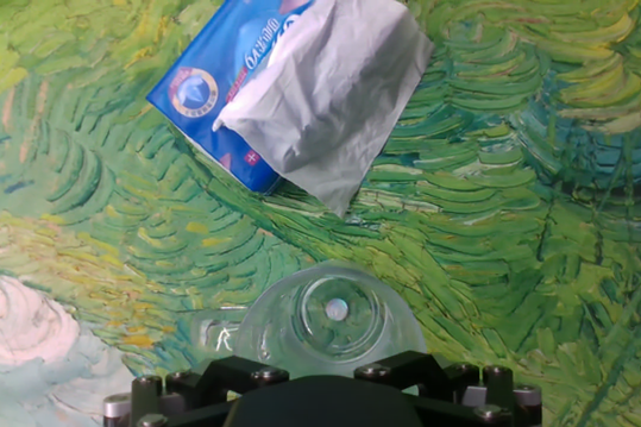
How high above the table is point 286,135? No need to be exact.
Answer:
around 0.05m
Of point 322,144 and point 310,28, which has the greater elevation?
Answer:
point 310,28
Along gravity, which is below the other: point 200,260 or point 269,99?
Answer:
point 200,260
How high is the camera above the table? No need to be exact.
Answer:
around 0.38m
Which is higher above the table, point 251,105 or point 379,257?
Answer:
point 251,105
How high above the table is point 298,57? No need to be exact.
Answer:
around 0.06m
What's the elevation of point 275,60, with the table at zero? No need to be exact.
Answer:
around 0.06m
